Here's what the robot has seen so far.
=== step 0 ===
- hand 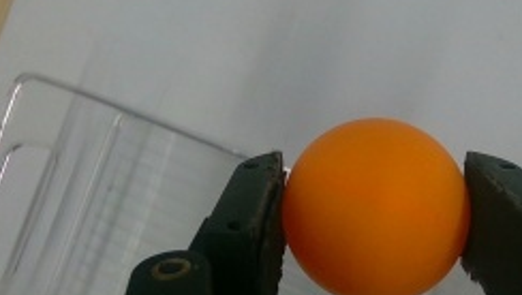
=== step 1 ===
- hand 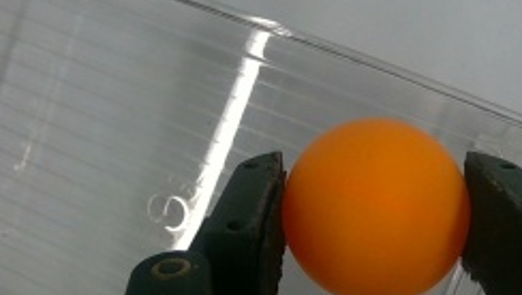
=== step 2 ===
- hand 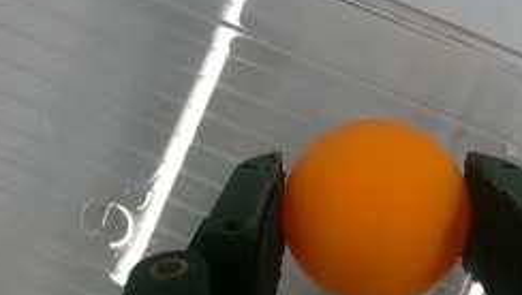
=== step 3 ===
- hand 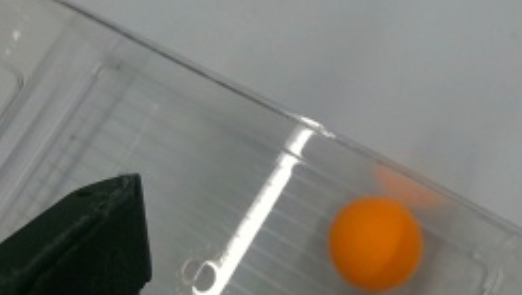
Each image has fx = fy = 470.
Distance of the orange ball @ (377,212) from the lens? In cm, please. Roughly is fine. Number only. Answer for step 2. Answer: 8
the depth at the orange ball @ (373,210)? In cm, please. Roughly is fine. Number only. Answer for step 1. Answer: 8
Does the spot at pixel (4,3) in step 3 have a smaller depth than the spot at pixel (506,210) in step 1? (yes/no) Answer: no
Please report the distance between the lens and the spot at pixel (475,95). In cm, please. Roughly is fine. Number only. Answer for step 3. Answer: 22
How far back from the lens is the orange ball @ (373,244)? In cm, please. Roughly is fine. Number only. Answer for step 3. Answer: 18
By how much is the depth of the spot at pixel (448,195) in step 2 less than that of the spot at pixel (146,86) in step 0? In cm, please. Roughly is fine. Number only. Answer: 24
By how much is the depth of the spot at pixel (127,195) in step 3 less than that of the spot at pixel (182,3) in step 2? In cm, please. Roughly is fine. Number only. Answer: 8
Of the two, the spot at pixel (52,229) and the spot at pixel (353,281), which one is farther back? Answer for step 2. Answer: spot at pixel (52,229)
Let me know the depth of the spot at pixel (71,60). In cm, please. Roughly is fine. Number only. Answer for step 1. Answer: 23
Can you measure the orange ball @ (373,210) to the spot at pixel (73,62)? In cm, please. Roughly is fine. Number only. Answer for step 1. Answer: 20
